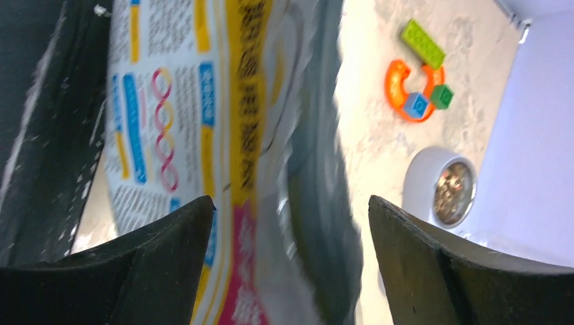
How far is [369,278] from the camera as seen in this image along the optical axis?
53.2 cm

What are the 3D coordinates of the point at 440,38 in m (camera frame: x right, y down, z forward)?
(0.271, -0.235, 0.532)

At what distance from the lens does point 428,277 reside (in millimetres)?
85

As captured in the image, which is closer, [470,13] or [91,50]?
[91,50]

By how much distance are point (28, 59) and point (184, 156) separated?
0.215 metres

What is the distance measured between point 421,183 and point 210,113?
1.508 ft

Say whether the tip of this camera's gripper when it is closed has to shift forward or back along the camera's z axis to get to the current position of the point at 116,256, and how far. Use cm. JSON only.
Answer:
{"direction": "back", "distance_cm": 7.5}

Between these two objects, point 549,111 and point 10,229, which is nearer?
point 10,229

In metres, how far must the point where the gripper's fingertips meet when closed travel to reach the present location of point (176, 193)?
0.077

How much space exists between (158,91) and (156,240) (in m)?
0.119

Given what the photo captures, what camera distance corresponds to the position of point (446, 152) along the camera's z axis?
0.537 metres

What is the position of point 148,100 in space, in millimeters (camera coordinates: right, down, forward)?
(-90, -42, 184)

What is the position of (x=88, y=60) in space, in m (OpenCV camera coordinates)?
(-0.200, -0.104, 0.285)

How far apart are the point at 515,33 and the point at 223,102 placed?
0.780 metres

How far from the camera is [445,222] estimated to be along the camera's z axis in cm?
54.4

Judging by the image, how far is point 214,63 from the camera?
0.489 ft

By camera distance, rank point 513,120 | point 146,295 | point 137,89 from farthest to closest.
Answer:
point 513,120, point 137,89, point 146,295

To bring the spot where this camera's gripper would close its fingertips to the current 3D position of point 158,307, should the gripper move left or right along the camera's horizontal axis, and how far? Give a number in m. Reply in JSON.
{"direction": "left", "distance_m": 0.040}

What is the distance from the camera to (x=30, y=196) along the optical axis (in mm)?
278

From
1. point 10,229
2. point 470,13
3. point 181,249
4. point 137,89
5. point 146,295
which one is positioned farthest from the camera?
point 470,13

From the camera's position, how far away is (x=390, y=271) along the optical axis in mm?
118

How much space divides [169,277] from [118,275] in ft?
0.099

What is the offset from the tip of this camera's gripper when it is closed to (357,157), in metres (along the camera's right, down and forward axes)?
(0.106, -0.041, 0.327)

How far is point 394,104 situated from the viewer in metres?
0.483

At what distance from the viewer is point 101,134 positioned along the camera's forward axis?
0.300m

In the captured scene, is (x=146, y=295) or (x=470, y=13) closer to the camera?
(x=146, y=295)

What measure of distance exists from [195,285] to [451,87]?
0.599 metres
